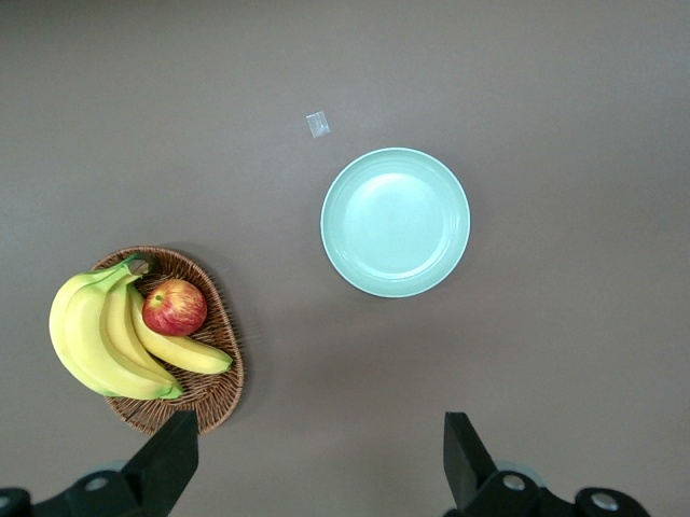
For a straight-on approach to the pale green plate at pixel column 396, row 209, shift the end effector seventy-five millimetres to the right and ninety-nine millimetres up.
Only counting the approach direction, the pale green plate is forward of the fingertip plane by four hundred sixteen millimetres.
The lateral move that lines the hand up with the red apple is two hundred nine millimetres to the left.
